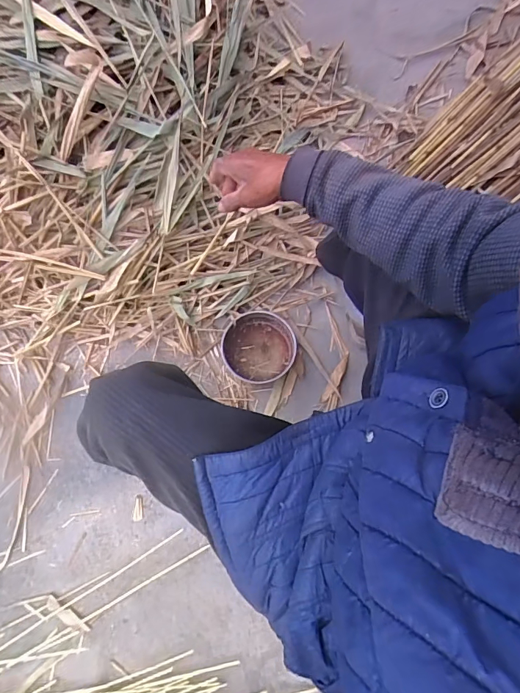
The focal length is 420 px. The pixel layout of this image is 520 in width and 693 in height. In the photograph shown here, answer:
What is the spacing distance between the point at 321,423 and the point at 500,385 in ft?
0.814

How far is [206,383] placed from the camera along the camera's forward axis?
95.3 centimetres

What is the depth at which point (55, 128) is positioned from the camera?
83.1cm

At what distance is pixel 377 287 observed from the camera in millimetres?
582

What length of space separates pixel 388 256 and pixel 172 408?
30.2 centimetres

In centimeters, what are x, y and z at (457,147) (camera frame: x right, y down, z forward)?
(40.3, -40.5, 85.2)

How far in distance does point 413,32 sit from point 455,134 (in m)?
0.471

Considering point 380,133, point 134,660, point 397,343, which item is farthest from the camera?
point 380,133

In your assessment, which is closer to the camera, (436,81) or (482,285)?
(482,285)

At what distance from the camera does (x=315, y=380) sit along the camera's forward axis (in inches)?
37.73

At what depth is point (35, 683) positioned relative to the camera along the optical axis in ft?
2.656

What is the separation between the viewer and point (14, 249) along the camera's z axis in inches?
34.80

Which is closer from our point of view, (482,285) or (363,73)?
(482,285)

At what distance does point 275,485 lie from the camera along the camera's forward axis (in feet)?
1.520

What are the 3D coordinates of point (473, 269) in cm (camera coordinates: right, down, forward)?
(21.3, -7.7, 41.8)

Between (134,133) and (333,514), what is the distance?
2.744ft

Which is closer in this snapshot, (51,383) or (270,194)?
(270,194)

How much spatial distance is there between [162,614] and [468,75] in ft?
4.753

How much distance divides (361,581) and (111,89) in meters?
0.967

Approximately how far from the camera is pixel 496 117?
0.797 metres

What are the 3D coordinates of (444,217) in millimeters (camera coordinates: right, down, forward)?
(197, -138, 447)

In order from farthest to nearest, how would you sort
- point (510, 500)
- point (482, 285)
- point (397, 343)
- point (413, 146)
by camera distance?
point (413, 146) → point (397, 343) → point (482, 285) → point (510, 500)

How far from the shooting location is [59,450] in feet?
3.024
